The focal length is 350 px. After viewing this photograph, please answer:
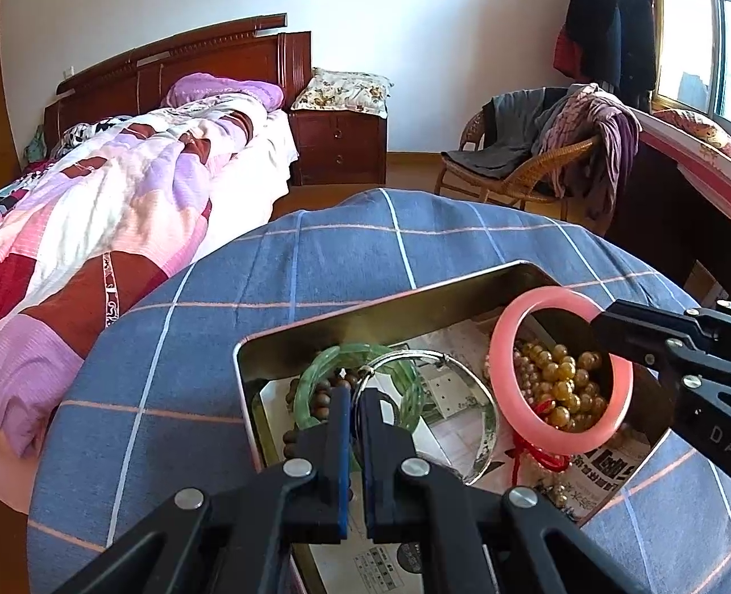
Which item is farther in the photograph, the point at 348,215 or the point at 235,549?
the point at 348,215

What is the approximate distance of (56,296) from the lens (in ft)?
1.077

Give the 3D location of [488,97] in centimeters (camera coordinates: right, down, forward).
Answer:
(83.1, -133.3, 196.0)

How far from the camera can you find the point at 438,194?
1.306m

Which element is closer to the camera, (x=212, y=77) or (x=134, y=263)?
(x=134, y=263)

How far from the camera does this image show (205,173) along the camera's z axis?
692 mm

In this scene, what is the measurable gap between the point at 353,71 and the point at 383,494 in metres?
2.272

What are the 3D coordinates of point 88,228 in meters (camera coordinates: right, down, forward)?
(-0.491, -0.129, 0.472)

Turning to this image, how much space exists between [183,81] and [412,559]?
2.119 metres

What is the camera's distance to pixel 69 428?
14.5cm

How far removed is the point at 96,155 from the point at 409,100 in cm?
181.9

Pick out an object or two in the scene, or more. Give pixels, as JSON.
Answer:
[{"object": "thin silver bangle", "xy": [486, 416]}, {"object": "green bangle", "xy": [356, 383]}, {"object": "red cord", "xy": [537, 452]}]

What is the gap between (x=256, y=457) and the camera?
0.116 meters

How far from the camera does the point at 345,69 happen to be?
71.51 inches

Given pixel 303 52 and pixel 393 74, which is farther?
pixel 393 74

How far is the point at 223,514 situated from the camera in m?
0.061

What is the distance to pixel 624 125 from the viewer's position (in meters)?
0.722

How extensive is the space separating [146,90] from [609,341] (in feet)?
7.903
